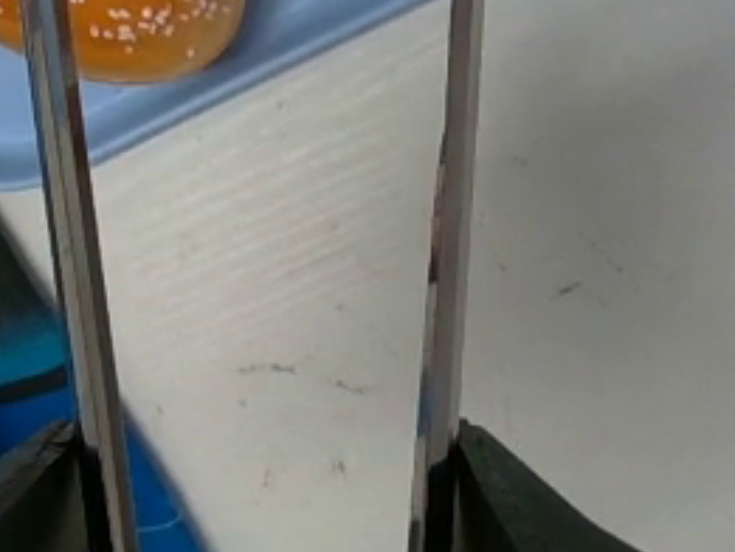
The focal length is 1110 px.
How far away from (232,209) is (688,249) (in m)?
0.117

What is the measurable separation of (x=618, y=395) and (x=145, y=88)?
0.487 feet

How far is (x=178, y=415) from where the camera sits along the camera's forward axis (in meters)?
0.312

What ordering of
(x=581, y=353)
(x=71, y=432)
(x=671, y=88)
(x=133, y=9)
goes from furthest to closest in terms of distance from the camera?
(x=581, y=353), (x=671, y=88), (x=133, y=9), (x=71, y=432)

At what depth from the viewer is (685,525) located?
316 mm

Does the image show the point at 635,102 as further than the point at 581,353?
No

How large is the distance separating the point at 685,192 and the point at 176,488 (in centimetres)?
16.5

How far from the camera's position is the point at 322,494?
320 millimetres

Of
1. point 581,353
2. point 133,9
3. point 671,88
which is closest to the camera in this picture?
point 133,9

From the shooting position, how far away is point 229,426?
31.3 cm

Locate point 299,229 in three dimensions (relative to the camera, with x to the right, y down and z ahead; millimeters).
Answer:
(-18, -12, 288)

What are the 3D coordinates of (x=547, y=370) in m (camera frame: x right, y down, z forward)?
(0.048, 0.026, 0.300)

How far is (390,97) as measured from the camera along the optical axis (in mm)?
272

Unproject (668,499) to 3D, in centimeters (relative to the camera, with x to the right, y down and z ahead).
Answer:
(8.5, 6.3, 31.3)

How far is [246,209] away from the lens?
0.286 metres

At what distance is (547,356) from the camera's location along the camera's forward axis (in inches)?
11.72

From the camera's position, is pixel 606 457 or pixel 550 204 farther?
pixel 606 457

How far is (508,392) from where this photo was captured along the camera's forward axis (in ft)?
0.995

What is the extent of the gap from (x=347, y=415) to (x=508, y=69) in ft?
0.344

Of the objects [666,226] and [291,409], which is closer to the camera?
[666,226]

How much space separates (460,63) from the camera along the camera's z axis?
0.265 m

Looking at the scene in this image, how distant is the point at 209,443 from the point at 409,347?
6.6 centimetres

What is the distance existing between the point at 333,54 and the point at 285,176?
0.033 metres
